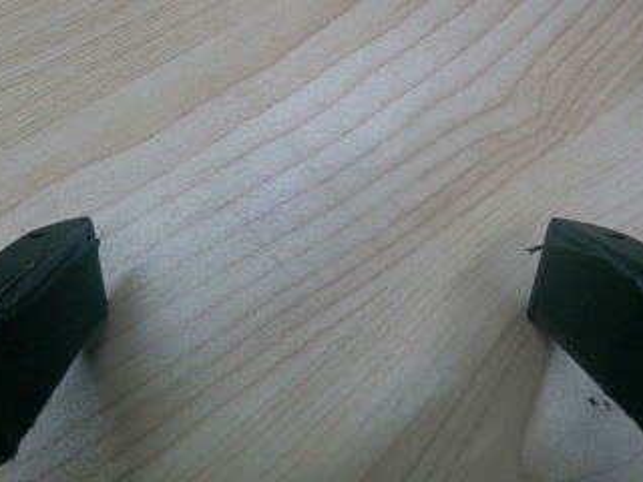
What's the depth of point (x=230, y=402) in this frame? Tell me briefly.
Point (x=230, y=402) sits 8.7cm from the camera.
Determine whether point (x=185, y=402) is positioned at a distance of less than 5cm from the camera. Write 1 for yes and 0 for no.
0
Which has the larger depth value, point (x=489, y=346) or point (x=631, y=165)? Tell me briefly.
Measured from the camera, the farther of point (x=489, y=346) and point (x=631, y=165) is point (x=631, y=165).
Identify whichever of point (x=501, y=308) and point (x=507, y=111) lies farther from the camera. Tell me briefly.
When point (x=501, y=308) and point (x=507, y=111) are compared by camera distance, the farther is point (x=507, y=111).
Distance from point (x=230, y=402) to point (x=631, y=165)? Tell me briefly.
In the real scene, point (x=631, y=165) and point (x=230, y=402) are separated by 11.5cm, point to point.
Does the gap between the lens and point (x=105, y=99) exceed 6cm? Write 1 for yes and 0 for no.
1
